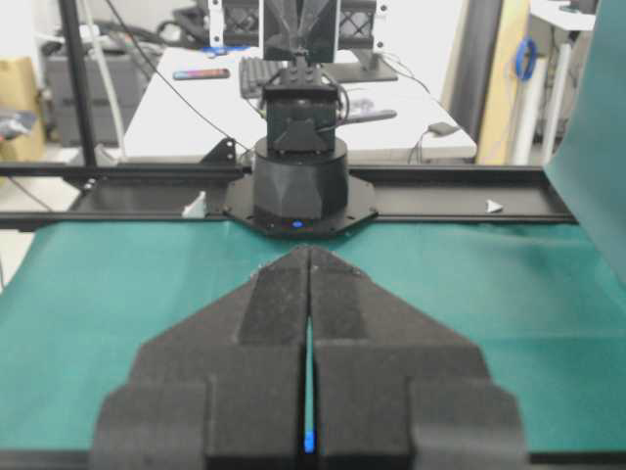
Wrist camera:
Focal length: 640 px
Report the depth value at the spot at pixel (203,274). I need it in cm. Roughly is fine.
I'd estimate 71 cm.

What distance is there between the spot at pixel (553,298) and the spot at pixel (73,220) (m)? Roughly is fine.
Best guess: 0.58 m.

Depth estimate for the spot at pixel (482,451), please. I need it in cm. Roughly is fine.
Maybe 8 cm.

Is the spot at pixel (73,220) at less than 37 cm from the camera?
No

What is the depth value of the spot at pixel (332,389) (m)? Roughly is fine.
Roughly 0.09 m from the viewpoint.

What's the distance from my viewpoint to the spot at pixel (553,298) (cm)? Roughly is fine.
I'd estimate 68 cm.

